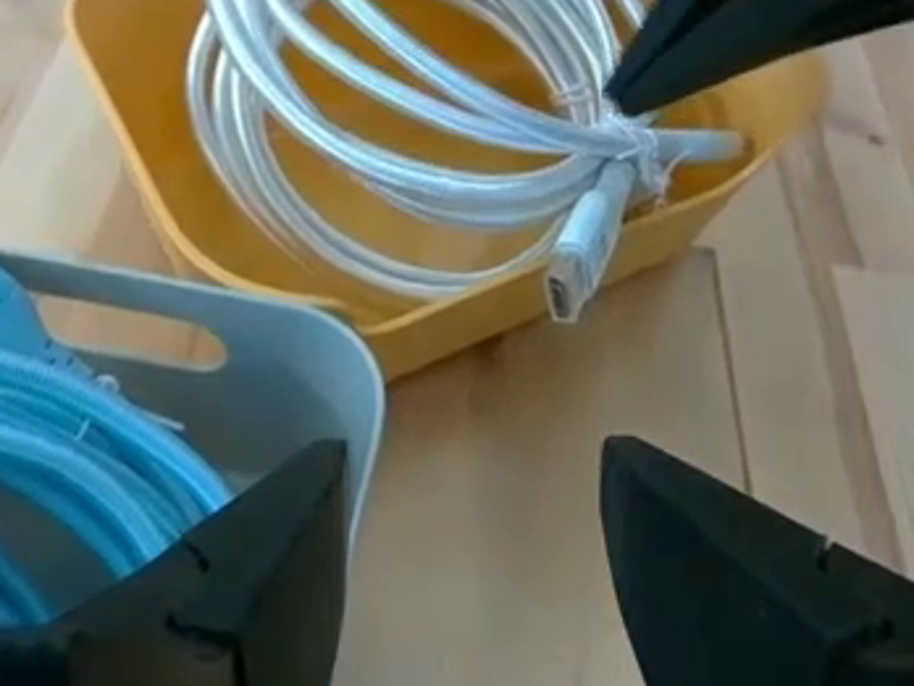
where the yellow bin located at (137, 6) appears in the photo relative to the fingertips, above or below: Above.
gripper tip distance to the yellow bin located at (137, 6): 220 mm.
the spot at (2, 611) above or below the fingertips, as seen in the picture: Below.
